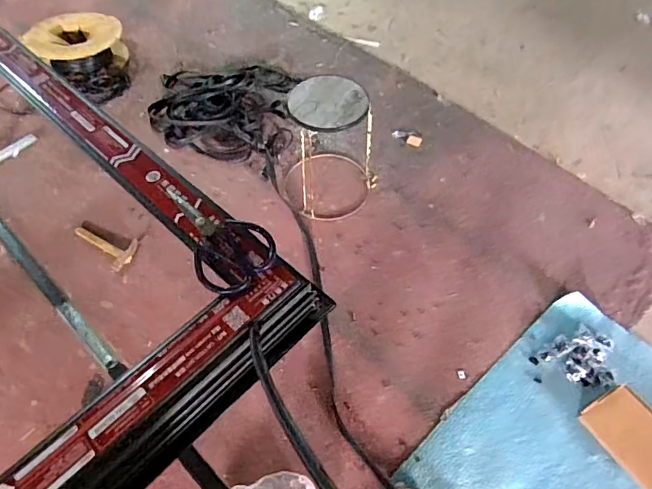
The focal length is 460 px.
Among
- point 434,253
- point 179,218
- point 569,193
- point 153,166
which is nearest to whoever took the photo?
point 179,218

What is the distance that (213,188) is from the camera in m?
2.065

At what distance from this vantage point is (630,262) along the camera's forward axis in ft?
6.096

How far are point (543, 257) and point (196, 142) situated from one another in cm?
162.3

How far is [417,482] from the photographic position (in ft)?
4.478

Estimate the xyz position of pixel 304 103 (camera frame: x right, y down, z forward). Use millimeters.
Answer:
(-77, -505, 1660)

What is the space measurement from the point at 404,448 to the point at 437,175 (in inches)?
48.65

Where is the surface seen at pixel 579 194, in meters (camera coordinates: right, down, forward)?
(1.095, -0.217, 2.010)

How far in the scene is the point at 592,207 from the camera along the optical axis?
1962mm

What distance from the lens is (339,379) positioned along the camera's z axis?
155.4 centimetres

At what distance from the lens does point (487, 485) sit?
1386 millimetres

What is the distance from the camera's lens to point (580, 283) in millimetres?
1820

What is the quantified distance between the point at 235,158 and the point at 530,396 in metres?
1.548

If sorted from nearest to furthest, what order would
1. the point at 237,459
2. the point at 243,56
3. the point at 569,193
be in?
the point at 237,459, the point at 569,193, the point at 243,56

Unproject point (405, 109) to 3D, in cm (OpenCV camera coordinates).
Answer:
(40.2, -68.2, 234.9)

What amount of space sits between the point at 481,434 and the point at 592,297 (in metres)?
0.756

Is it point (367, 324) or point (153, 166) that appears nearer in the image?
point (153, 166)

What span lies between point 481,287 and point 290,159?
102.2 centimetres

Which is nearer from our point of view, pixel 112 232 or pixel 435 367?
pixel 435 367

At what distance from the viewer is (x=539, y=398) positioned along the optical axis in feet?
5.022

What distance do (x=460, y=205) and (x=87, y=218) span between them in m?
1.589

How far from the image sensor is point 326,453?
1493 mm

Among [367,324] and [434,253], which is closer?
[367,324]
